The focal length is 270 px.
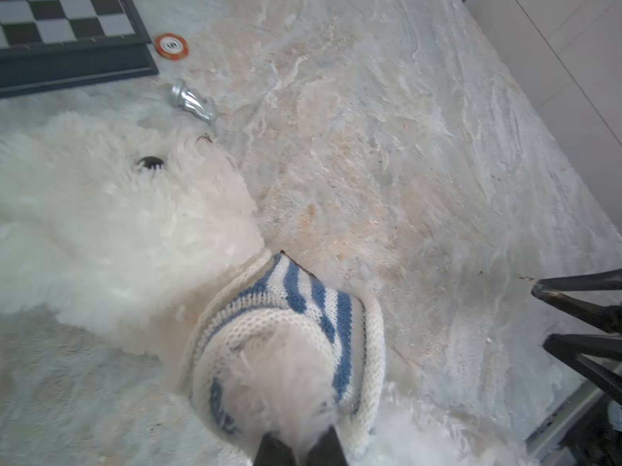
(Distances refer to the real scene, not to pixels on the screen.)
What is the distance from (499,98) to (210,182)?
0.619 meters

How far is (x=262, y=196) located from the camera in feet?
1.025

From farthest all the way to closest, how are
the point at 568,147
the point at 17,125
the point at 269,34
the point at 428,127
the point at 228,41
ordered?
the point at 568,147, the point at 428,127, the point at 269,34, the point at 228,41, the point at 17,125

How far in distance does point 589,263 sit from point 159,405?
635mm

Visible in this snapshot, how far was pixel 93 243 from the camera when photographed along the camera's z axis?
116 mm

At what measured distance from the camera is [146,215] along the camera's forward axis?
12.3cm

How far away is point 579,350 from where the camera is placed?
0.178 meters

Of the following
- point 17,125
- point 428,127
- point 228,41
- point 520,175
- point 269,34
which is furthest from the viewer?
point 520,175

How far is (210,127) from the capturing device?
32.3 centimetres

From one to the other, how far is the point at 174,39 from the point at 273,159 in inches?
7.81

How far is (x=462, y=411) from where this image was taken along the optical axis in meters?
0.291

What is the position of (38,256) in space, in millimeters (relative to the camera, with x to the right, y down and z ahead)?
(-122, 9, 113)

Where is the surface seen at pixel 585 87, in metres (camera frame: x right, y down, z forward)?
(0.523, -0.259, 0.552)

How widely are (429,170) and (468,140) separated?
0.118m

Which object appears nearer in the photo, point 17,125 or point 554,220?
point 17,125

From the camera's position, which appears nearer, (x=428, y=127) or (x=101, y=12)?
(x=101, y=12)

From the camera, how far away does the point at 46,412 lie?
0.621ft

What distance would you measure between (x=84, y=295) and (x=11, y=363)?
0.164 metres

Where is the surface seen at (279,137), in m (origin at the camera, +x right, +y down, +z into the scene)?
(-0.043, -0.114, 0.350)

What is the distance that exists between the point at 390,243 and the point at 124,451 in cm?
32.4

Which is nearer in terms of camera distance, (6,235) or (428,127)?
(6,235)

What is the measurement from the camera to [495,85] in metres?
0.558

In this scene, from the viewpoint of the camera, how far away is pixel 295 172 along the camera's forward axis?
33.8cm
